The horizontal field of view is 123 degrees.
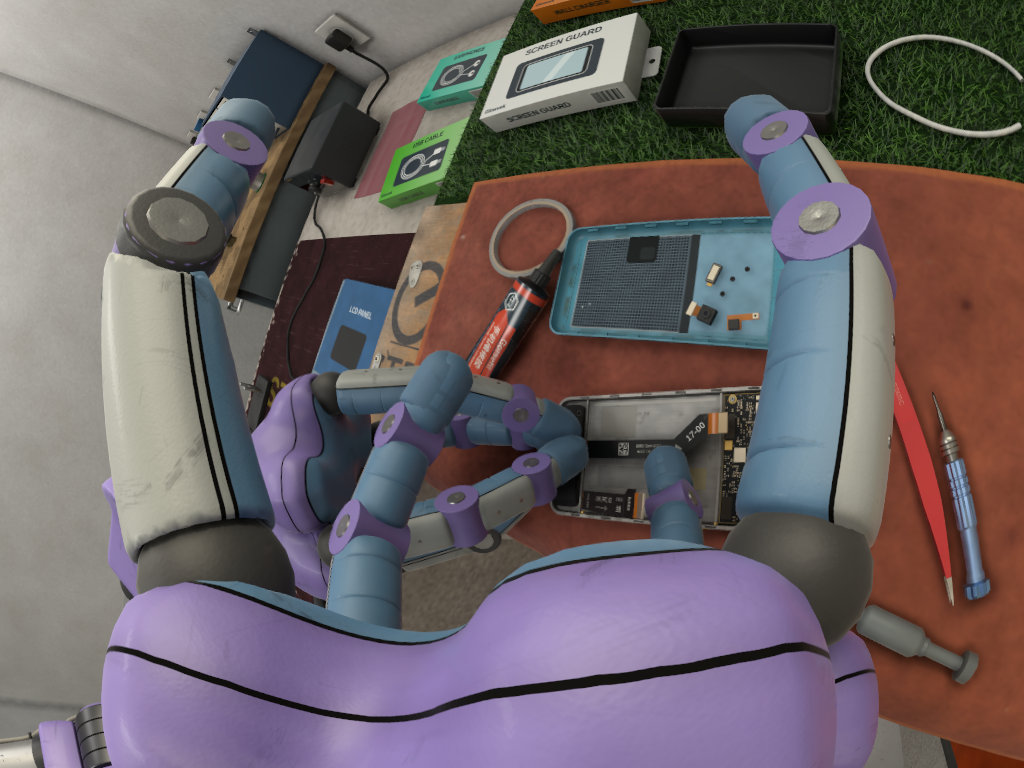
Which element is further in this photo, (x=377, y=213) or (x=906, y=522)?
(x=377, y=213)

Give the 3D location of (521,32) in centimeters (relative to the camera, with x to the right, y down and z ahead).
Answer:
(1.1, -39.0, 43.0)

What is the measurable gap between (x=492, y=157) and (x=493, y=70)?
0.139 metres

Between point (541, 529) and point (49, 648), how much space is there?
2.564m

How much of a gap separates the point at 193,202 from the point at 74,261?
6.359 ft

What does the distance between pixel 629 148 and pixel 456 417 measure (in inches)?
8.84

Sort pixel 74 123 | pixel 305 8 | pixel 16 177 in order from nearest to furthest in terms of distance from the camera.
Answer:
pixel 305 8 < pixel 16 177 < pixel 74 123

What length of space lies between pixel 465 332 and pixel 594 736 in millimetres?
351

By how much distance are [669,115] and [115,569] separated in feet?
1.646

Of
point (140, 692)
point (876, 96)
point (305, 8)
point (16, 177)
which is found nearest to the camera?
point (140, 692)

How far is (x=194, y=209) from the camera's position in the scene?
0.072 meters

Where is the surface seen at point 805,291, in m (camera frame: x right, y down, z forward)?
(0.047, -0.015, 0.066)

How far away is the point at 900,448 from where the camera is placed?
0.166 m

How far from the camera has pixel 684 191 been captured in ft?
0.877

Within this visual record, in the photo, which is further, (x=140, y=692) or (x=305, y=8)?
(x=305, y=8)

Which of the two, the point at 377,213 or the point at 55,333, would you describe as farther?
the point at 55,333

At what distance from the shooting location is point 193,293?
0.063 meters

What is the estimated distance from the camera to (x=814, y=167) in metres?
0.079

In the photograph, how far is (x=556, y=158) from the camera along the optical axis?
35.1 centimetres

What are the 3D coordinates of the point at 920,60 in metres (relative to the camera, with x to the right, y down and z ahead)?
(0.258, -0.204, 0.171)

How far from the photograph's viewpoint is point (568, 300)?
307mm

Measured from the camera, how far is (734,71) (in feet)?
0.838

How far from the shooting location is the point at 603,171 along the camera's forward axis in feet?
1.020
